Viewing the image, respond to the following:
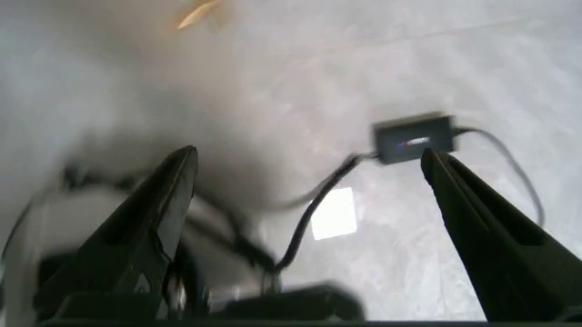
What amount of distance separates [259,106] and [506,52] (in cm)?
67.1

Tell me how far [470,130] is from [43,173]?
1.147 meters

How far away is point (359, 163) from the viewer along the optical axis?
31.60 inches

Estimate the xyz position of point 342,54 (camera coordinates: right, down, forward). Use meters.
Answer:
(0.137, -0.286, 0.792)

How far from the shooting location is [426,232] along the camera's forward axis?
82.9cm

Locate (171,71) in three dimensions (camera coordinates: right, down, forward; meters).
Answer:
(-0.310, -0.234, 0.769)

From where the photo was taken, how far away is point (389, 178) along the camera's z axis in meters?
0.808

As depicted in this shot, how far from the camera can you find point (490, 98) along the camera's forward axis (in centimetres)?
80.0

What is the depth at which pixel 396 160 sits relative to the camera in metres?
0.779

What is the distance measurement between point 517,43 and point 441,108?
0.846 ft

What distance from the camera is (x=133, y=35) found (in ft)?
2.474

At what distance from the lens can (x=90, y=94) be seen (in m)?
0.760

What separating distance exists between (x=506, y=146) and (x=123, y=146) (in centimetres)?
105.1

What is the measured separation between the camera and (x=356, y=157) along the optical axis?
0.825 m

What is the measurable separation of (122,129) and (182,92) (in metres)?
0.185

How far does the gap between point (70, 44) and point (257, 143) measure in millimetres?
535

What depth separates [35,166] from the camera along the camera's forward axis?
0.764 m

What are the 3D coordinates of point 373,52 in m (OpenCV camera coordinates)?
(0.220, -0.292, 0.794)
